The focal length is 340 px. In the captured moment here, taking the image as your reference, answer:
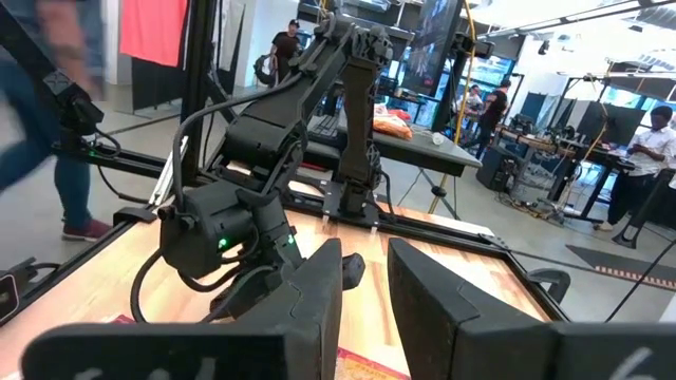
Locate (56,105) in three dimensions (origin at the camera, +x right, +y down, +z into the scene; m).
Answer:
(-0.536, -0.166, 0.650)

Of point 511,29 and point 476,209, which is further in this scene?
point 511,29

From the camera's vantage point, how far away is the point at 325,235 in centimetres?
67.4

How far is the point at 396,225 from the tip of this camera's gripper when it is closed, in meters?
0.682

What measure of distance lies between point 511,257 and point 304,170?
0.597 m

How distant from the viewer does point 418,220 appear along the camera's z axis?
829 millimetres

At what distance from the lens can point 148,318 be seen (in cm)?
38.4

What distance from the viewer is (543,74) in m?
4.761

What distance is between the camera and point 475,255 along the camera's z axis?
0.758 metres

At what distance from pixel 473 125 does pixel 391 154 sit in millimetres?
4055

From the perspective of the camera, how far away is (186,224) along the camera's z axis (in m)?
0.290

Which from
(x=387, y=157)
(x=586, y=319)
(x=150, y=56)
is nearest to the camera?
(x=387, y=157)

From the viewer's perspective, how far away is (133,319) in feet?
1.235

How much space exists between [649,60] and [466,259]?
5393 mm

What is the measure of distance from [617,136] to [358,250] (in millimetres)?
4392

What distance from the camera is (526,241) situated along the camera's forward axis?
325.4cm

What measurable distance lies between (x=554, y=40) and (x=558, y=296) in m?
5.198

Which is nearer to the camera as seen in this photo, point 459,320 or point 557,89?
point 459,320

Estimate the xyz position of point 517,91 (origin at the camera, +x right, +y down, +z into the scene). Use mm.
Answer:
(2536, -1398, 4746)

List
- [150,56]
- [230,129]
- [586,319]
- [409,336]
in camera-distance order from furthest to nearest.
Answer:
[150,56]
[586,319]
[230,129]
[409,336]

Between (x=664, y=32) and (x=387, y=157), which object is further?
(x=664, y=32)

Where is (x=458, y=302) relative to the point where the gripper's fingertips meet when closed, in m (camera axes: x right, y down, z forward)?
(0.013, 0.003, -0.044)

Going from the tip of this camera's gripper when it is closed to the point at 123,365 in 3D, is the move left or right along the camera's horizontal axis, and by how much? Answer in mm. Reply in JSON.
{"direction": "left", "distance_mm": 33}

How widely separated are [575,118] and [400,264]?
4873 mm

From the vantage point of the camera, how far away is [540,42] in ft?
15.607

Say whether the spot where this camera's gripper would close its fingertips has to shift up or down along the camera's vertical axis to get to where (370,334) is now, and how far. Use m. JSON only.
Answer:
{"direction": "down", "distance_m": 0.172}

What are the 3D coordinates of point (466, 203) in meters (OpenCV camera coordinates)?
(1.496, 0.136, 3.905)
